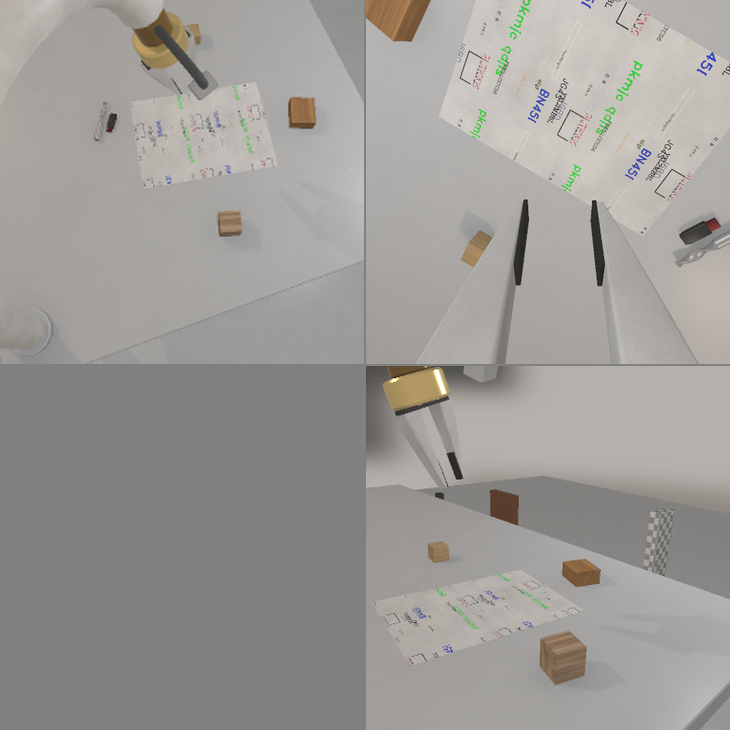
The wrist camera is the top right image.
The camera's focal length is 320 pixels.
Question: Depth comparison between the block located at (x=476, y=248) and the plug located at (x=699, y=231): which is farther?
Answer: The block.

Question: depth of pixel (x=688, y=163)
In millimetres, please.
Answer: 343mm.

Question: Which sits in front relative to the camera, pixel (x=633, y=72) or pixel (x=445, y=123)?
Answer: Pixel (x=633, y=72).

